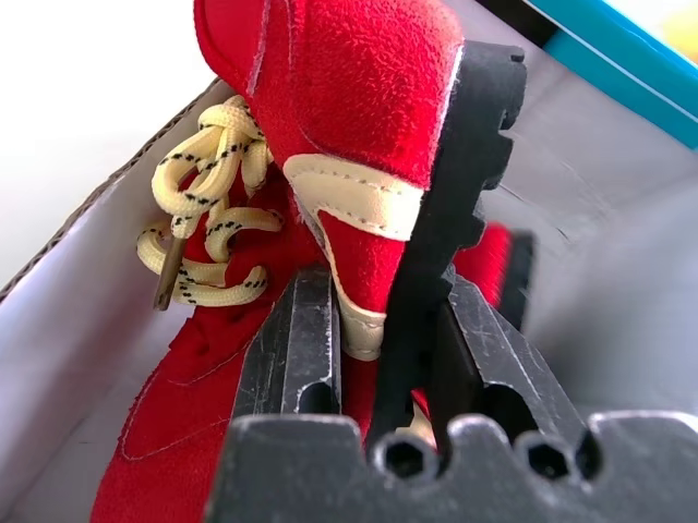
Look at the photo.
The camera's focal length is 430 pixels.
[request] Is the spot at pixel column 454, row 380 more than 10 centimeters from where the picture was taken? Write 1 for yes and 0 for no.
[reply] 0
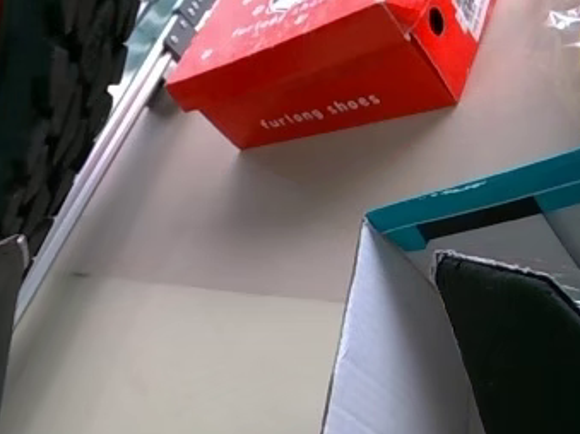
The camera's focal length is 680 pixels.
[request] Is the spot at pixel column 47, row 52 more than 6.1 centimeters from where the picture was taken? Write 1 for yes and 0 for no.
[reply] 1
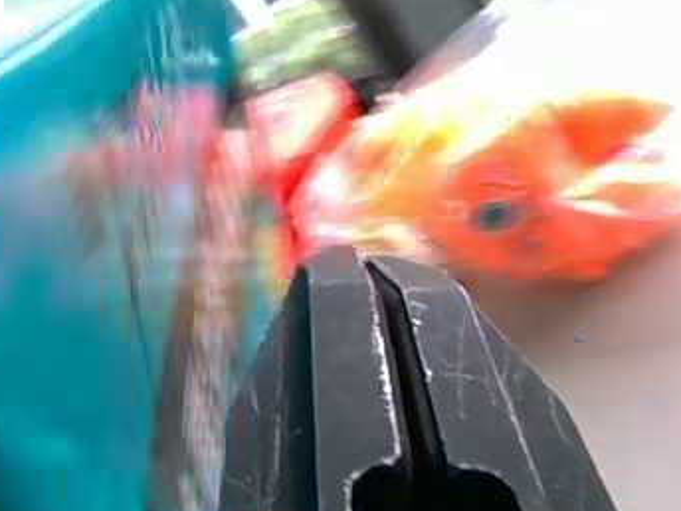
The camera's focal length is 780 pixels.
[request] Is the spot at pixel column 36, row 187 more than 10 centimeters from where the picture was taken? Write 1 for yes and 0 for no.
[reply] 0
